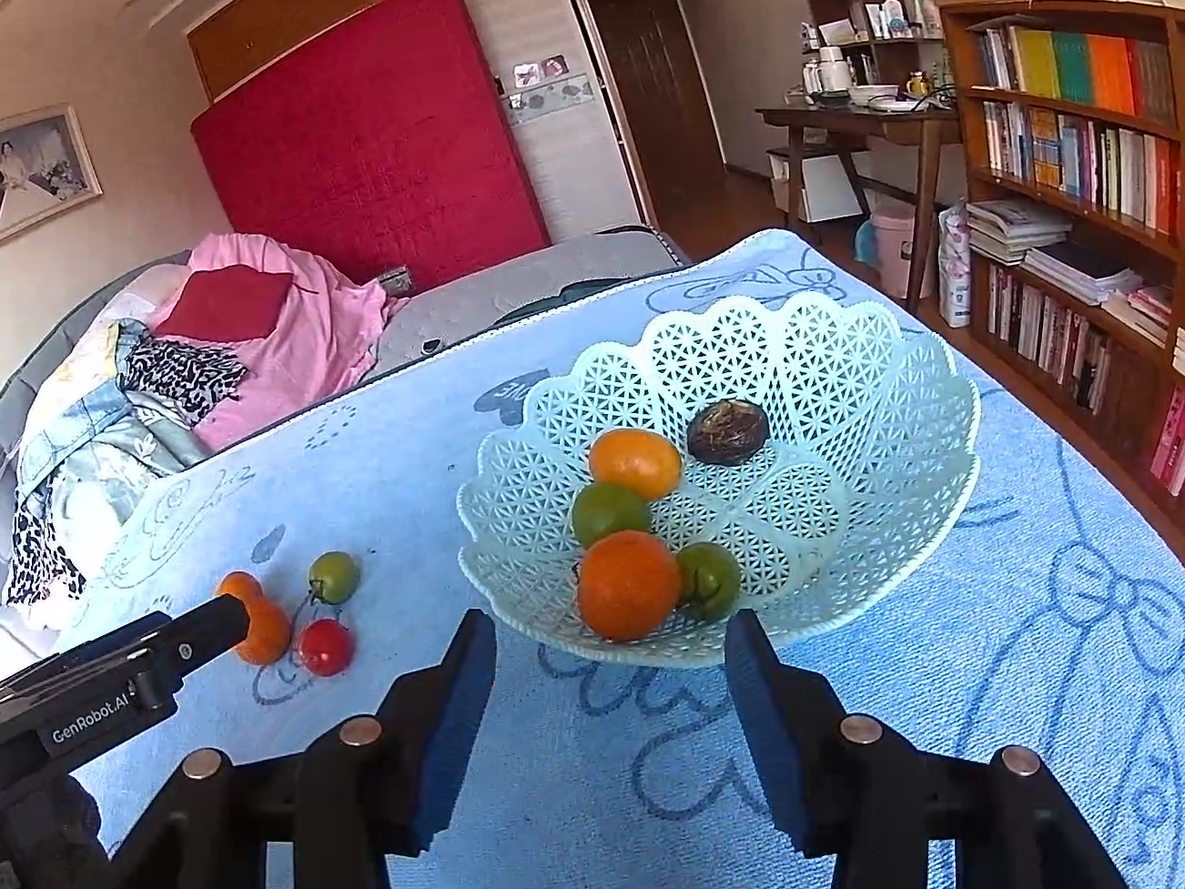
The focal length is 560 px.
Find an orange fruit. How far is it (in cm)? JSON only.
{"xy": [629, 583], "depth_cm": 17.6}
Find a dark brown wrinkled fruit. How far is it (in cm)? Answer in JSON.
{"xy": [730, 431], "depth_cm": 25.8}
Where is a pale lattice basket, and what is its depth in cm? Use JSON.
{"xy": [862, 480], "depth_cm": 22.9}
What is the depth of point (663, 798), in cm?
16.3
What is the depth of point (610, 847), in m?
0.15
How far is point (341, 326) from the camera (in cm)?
174.3
